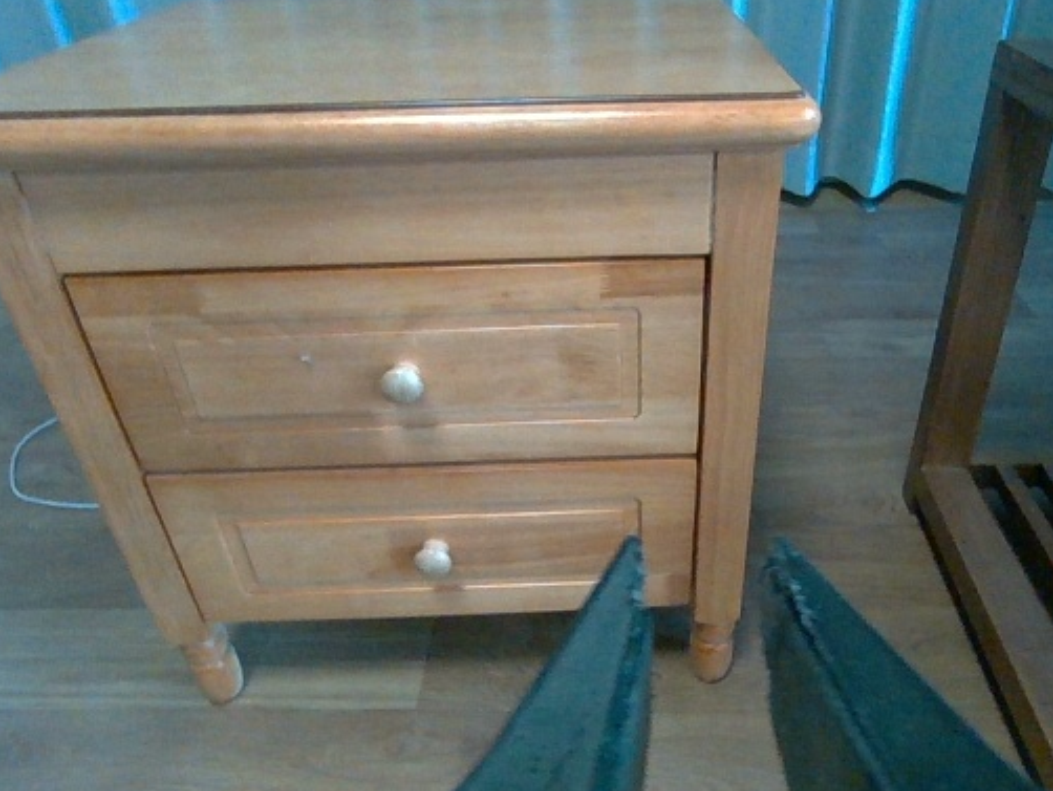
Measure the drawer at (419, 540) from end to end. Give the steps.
True size ≈ 36.8 cm
Opposite edges: (177, 549), (690, 532)
Apparent size = √((690 − 177)² + (549 − 532)²) = 513 px
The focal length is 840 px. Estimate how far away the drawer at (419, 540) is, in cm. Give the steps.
Distance from the camera = focal length × true size ÷ apparent size = 840 × 36.8 ÷ 513 = 60.3 cm
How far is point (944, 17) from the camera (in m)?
1.475
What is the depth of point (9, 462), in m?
0.985
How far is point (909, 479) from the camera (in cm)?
88.8
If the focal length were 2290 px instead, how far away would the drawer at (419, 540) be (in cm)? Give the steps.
Distance from the camera = focal length × true size ÷ apparent size = 2290 × 36.8 ÷ 513 = 164.3 cm
